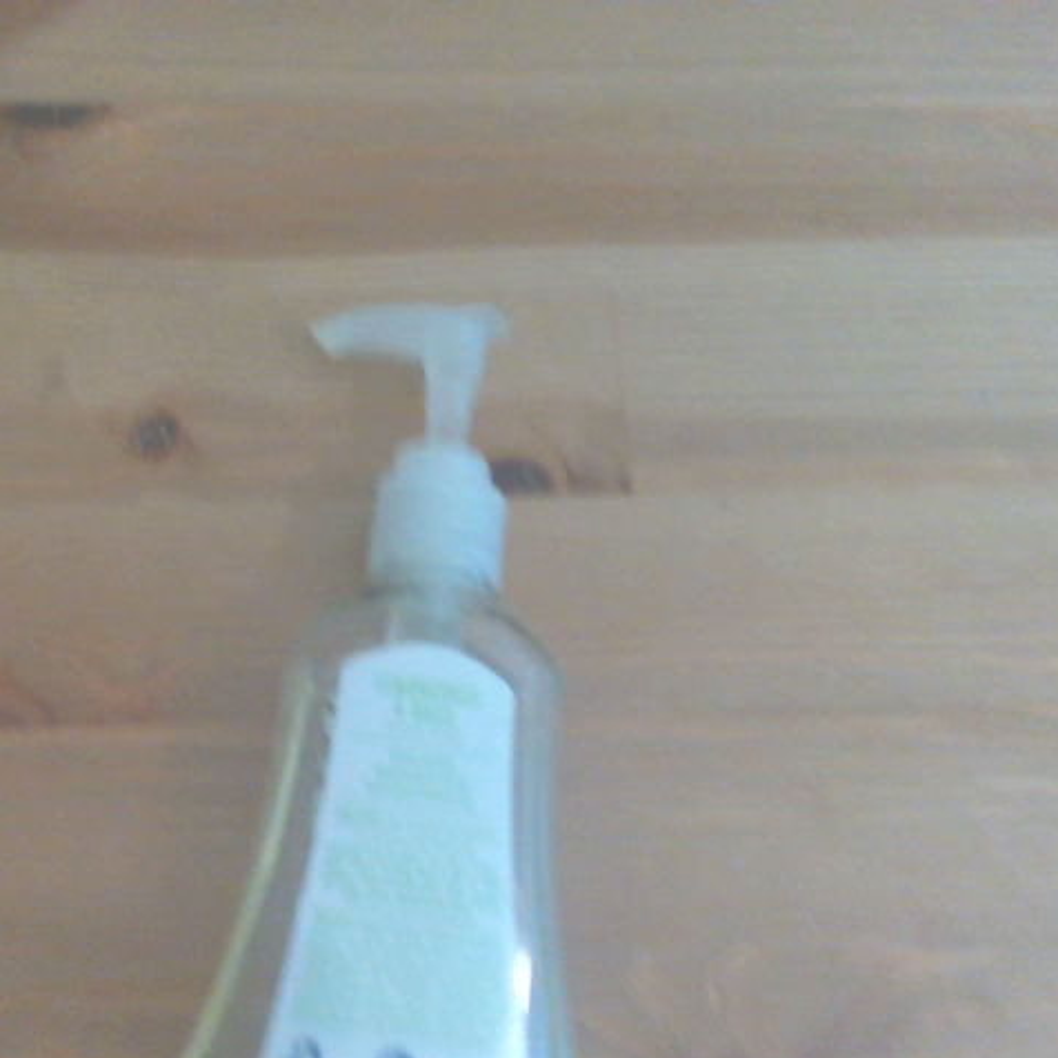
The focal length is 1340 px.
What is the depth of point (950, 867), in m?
0.29
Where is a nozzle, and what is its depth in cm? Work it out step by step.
Pixel: (414, 338)
Edge pixels: (317, 320), (480, 380)
Apparent size = √((480 - 317)² + (380 - 320)²) = 174 px
Actual size ≈ 4.0 cm
Distance from the camera = focal length · actual size / apparent size = 1340 · 4.0 / 174 = 30.8 cm
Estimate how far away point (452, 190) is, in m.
0.32
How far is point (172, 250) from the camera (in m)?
0.32
